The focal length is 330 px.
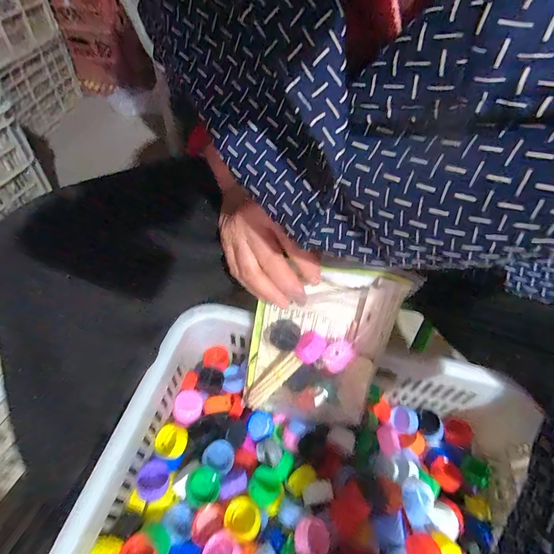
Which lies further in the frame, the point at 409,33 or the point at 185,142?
the point at 185,142

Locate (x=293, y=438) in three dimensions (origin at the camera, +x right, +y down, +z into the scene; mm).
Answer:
(20, 188, 390)

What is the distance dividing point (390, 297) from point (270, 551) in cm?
25.6

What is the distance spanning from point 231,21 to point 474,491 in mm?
514

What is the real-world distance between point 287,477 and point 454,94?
0.377 meters

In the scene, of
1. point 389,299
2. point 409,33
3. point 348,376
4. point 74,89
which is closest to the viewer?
point 409,33

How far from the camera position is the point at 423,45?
0.426 ft

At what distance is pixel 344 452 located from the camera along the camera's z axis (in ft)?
1.234

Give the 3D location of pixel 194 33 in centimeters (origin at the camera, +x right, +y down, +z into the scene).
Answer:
(-5.0, -15.0, 20.6)

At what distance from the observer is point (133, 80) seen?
1.290 meters

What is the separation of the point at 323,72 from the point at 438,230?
0.093 m

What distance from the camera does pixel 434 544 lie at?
319mm

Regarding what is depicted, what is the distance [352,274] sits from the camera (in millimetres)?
324

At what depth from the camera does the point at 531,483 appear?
0.174 m

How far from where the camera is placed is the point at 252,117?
20.6 centimetres

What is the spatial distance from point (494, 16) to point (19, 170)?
910 millimetres

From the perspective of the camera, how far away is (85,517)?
271 mm

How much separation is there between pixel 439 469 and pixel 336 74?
1.480ft

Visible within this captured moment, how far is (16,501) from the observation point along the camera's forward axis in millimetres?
394

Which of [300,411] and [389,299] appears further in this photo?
[300,411]

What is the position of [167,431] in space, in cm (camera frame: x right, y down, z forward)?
(-12.4, 17.5, 37.9)

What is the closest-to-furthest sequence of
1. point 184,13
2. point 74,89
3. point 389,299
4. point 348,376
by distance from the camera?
point 184,13, point 389,299, point 348,376, point 74,89

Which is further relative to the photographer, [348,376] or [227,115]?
[348,376]
